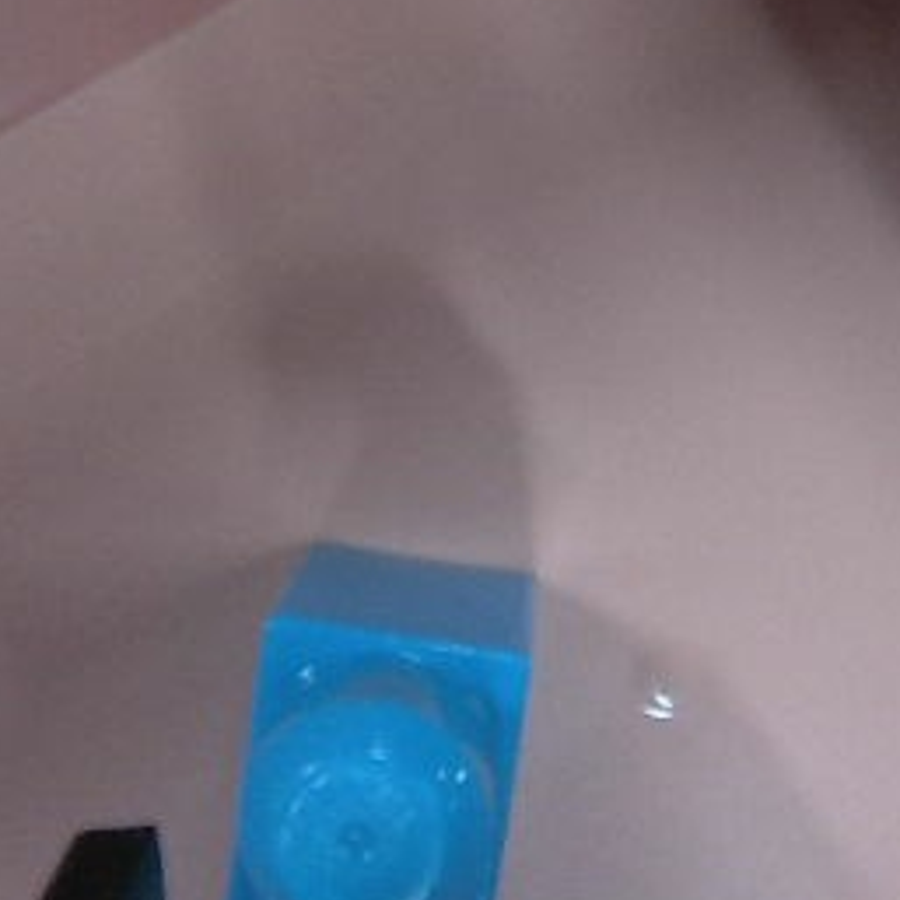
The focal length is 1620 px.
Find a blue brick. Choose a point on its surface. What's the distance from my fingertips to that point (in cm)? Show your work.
Where the fingertips would meet: at (667, 841), depth ≈ 16.0 cm
Blue brick: at (397, 663), depth ≈ 19.5 cm
Ahead = object depth - fingertip depth = 19.5 - 16.0 = 3.5 cm
Right of the fingertips ≈ -3.0 cm
Down from the fingertips ≈ -0.9 cm
Distance = √(ahead² + right² + down²) = √(3.5² + (-3.0)² + (-0.9)²) = 4.7 cm
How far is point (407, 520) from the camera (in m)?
0.228
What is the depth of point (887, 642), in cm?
23.0
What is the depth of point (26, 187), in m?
0.226
